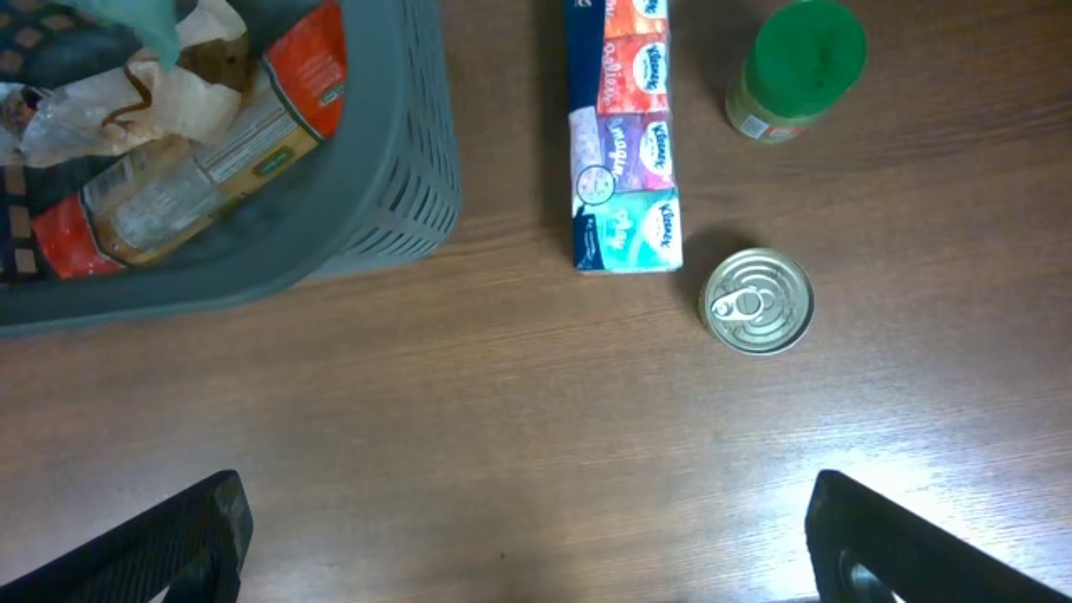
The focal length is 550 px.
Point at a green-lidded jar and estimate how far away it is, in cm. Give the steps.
Position in the image: (806, 61)
Endpoints: (759, 36), (829, 106)
Span in the image = sqrt((829 - 759)**2 + (106 - 36)**2) = 99 px
Real span ~ 6.1 cm
Distance = focal length * real span / span in the image = 550 * 6.1 / 99 = 33.9 cm
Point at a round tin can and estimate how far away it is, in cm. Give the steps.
Position in the image: (757, 298)
Endpoints: (713, 272), (803, 331)
Span in the image = sqrt((803 - 713)**2 + (331 - 272)**2) = 108 px
Real span ~ 7.4 cm
Distance = focal length * real span / span in the image = 550 * 7.4 / 108 = 37.7 cm
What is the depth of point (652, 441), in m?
0.423
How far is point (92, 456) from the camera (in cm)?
48.2
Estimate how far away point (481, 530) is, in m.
0.438
